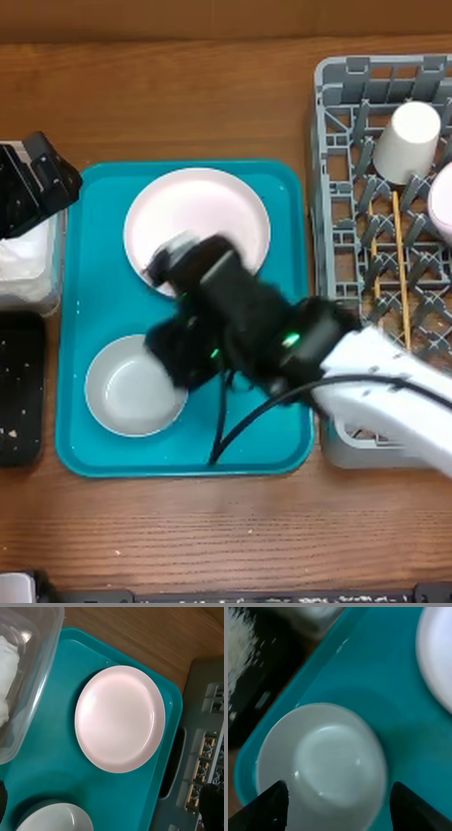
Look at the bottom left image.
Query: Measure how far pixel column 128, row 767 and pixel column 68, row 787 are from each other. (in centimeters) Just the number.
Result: 11.4
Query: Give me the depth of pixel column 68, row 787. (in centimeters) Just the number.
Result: 33.3
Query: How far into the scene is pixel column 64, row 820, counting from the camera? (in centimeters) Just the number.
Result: 32.9
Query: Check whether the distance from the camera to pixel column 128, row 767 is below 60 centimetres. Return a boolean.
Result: True
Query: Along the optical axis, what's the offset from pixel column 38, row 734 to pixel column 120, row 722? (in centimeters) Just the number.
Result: 6.8
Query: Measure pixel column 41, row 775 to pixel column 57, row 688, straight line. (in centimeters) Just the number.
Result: 13.9
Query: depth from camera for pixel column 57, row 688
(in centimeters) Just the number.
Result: 31.6
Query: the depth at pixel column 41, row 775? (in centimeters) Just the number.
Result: 31.0
